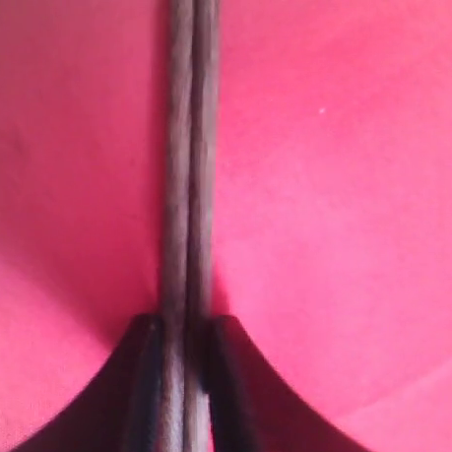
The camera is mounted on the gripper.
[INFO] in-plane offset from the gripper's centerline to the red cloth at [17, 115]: 36 mm to the left; 55 mm up
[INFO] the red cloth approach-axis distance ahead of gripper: 7 mm
